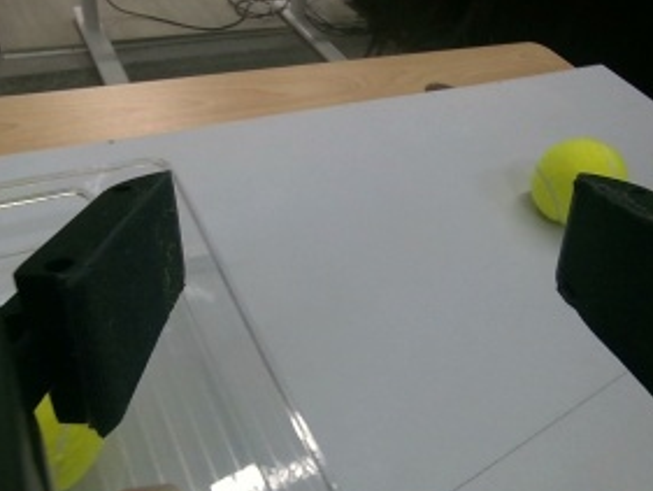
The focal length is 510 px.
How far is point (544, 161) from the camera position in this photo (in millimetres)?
377

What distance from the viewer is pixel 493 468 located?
0.811 feet

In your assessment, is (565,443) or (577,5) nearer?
(565,443)

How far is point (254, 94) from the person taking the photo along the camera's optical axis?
473mm

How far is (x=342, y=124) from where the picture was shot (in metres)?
0.43

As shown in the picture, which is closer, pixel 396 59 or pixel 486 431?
pixel 486 431

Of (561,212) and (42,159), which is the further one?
(561,212)

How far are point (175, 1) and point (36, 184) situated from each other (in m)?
2.06

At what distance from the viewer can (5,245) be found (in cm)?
26.7

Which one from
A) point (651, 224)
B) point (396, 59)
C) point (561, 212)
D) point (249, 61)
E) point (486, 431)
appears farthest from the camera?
point (249, 61)

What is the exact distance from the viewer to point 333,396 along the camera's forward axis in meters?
0.26

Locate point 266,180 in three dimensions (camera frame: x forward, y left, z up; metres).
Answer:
(0.360, 0.043, 0.046)

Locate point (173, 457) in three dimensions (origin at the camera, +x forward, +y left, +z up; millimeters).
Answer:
(222, 67, -93)

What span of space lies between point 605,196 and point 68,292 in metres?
0.09

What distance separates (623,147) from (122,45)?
166.1 cm

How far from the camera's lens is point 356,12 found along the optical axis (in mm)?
2200

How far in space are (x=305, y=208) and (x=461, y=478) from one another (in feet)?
0.63

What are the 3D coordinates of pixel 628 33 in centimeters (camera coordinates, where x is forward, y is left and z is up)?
(119.9, -73.4, 51.4)

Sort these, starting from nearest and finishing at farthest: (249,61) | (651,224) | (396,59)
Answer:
(651,224) < (396,59) < (249,61)

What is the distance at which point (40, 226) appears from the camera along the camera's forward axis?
0.28m

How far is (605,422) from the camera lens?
27.9 centimetres

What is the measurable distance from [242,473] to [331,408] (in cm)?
5.3

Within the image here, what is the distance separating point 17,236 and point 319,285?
0.547 feet
